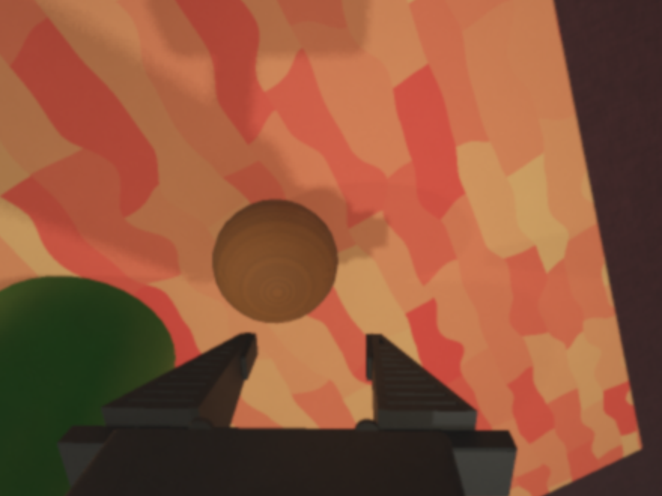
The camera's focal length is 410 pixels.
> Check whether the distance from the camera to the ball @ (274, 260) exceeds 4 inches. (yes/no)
Yes.
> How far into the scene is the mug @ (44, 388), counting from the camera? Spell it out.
Five inches.
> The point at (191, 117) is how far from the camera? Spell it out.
Seven inches.
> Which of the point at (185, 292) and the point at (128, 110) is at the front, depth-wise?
The point at (128, 110).
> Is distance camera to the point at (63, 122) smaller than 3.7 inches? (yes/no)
No.
